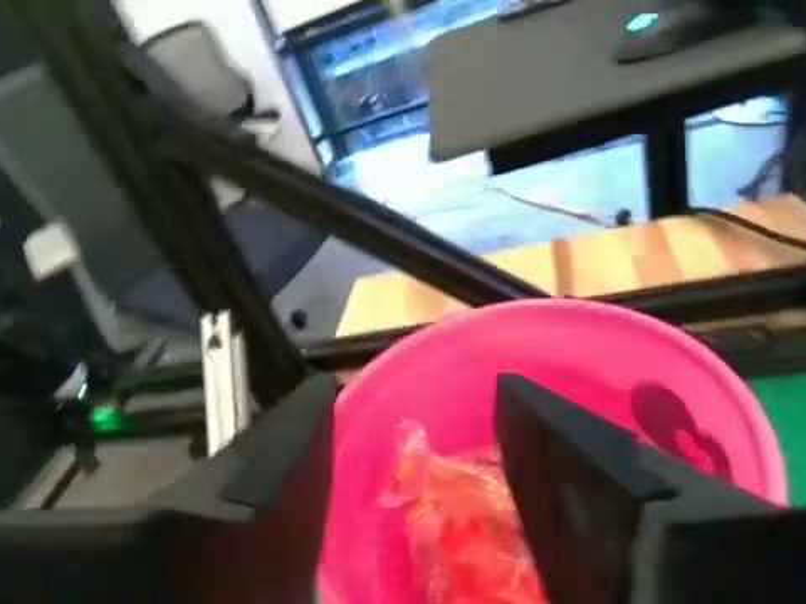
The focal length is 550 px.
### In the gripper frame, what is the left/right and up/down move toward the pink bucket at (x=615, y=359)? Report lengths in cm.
Right: 8.4 cm, down: 3.9 cm

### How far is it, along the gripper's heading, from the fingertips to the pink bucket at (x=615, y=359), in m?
0.095 m

